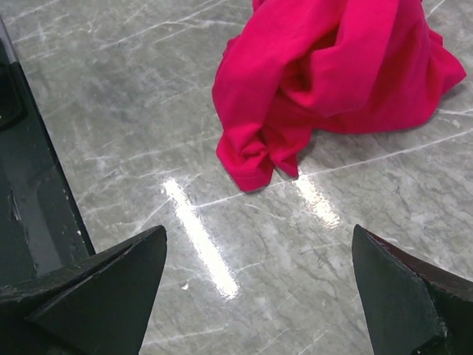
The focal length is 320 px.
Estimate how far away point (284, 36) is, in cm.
27.2
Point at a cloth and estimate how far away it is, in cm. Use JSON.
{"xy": [338, 65], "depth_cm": 24.9}
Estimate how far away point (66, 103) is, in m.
0.443
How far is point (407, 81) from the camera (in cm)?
29.2
